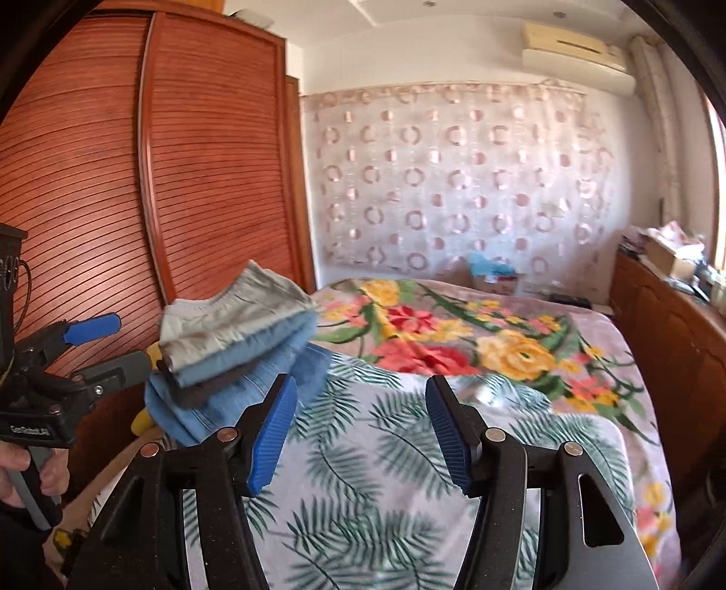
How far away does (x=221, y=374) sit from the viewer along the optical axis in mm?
339

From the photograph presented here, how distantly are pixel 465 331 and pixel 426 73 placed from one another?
6.015 ft

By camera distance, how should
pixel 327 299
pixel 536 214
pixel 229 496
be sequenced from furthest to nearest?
pixel 536 214 > pixel 327 299 > pixel 229 496

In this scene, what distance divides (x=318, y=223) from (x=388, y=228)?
0.63 m

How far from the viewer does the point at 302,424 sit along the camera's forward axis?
361 millimetres

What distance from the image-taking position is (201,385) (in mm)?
318

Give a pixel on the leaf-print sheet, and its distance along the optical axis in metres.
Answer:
[363, 490], 0.266 metres

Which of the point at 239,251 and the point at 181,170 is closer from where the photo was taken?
the point at 181,170

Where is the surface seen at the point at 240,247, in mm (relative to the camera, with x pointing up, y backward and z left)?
(256, -1044, 485)

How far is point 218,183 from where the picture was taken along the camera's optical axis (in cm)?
87.9

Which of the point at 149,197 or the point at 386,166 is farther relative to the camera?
the point at 386,166

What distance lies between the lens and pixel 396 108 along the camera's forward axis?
1636 millimetres

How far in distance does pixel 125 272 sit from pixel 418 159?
1.85 meters

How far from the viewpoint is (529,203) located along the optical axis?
1552 mm

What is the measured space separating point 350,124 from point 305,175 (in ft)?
1.86

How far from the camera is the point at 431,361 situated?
0.90 m

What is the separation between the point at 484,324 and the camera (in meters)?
1.06

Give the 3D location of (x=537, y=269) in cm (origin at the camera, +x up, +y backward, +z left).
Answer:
(28.9, -167.6, -123.9)
